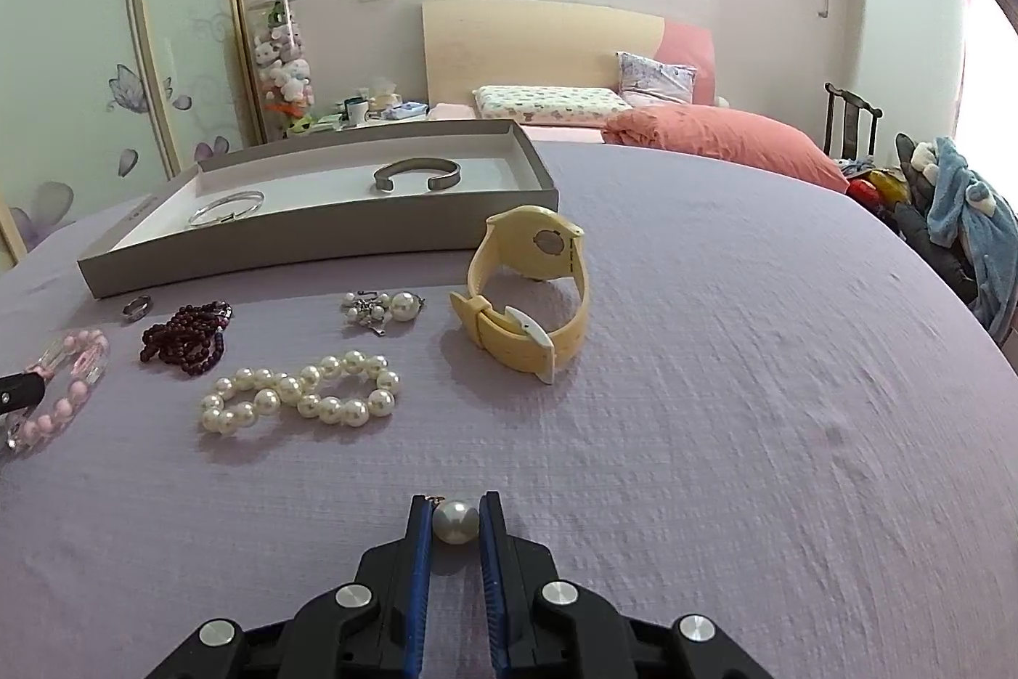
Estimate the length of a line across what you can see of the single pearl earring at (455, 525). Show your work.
Physical size ≈ 1.3 cm
Endpoints: (455, 499), (455, 545)
Apparent size = 545 − 499 = 46 px
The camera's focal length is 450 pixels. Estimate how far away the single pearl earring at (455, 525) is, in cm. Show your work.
Distance = focal length × physical size ÷ apparent size = 450 × 1.3 ÷ 46 = 12.7 cm
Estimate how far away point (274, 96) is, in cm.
161.7
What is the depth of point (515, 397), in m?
0.16
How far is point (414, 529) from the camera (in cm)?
10.2
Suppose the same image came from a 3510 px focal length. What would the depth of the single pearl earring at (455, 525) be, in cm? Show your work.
Distance = focal length × physical size ÷ apparent size = 3510 × 1.3 ÷ 46 = 99.2 cm
